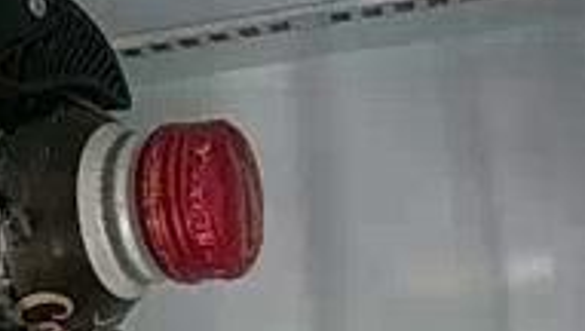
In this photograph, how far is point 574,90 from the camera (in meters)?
0.293

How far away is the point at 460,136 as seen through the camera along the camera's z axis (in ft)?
0.993

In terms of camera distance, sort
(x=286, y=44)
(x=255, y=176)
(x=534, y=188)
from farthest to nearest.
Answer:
(x=286, y=44) → (x=534, y=188) → (x=255, y=176)

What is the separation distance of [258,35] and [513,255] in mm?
151

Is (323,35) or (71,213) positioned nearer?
(71,213)

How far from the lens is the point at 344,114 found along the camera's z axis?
0.318 meters

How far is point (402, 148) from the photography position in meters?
0.309

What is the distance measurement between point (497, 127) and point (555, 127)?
0.083 ft

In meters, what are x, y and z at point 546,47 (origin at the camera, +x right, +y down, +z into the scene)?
(0.116, -0.053, 0.299)

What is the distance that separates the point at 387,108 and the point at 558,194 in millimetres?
87

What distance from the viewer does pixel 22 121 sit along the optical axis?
0.147 metres

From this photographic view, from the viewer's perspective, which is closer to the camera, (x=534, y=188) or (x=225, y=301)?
(x=534, y=188)

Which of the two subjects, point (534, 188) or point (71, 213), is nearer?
point (71, 213)

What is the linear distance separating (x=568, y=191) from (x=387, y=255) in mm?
85

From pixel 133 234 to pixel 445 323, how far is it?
18.4cm

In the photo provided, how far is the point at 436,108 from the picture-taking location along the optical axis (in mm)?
308

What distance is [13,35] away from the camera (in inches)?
5.59

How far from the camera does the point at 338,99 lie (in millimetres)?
320

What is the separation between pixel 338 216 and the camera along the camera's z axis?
0.310 metres

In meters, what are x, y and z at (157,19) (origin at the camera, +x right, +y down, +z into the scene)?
(-0.057, -0.062, 0.297)

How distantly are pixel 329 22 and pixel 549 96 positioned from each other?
10.4cm

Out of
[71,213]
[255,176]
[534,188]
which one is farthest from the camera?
[534,188]

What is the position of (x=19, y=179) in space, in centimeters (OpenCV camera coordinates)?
(-5.6, 0.3, 14.1)
